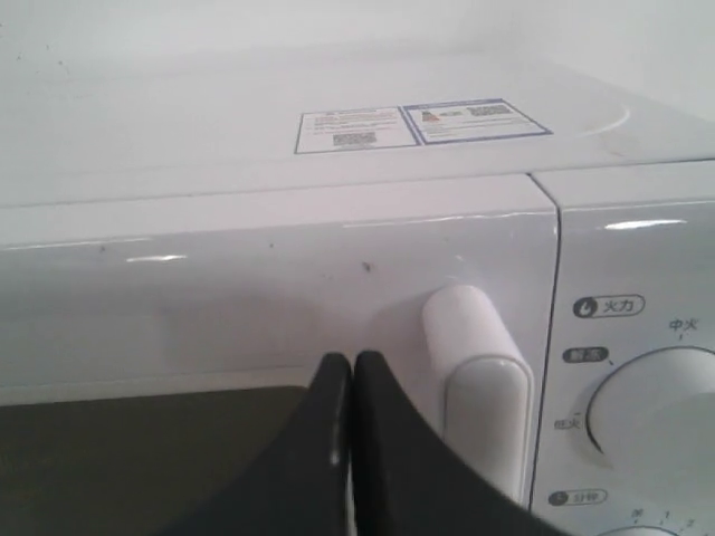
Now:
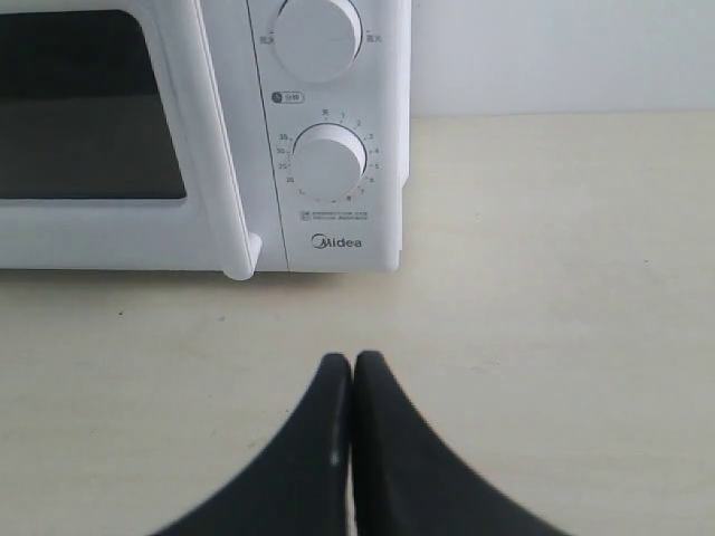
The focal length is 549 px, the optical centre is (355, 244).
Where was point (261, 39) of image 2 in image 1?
[557, 424]
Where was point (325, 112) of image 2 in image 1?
[638, 512]
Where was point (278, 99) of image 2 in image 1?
[560, 501]
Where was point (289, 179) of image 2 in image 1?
out of view
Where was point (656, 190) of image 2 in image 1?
out of view
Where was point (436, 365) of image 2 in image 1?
out of view
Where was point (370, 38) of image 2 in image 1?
out of view
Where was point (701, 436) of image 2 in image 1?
out of view
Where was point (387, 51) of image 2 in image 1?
out of view
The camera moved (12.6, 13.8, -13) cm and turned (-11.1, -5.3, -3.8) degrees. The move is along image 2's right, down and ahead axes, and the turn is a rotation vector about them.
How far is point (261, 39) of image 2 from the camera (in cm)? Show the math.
Same point in image 1: (557, 424)
Lens distortion: small
Without the rotation = (557, 424) rotated by (11.1, 5.3, 3.8) degrees = (597, 331)
Shift in x = 597 - 261 = 336 px
Pixels from centre = 597 - 355 = 242 px
Depth = (focal length · move right - pixels from centre · move ahead) / shift = (549 · 12.6 - 242 · (-13)) / 336 = (6917.4 - (-3146)) / 336 = 10063.4 / 336 = 30.0 cm
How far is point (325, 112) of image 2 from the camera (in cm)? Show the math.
Same point in image 1: (638, 512)
Lens distortion: small
Without the rotation = (638, 512) rotated by (11.1, 5.3, 3.8) degrees = (666, 419)
Shift in x = 666 - 325 = 341 px
Pixels from centre = 666 - 355 = 311 px
Depth = (focal length · move right - pixels from centre · move ahead) / shift = (549 · 12.6 - 311 · (-13)) / 341 = (6917.4 - (-4043)) / 341 = 10960.4 / 341 = 32.1 cm
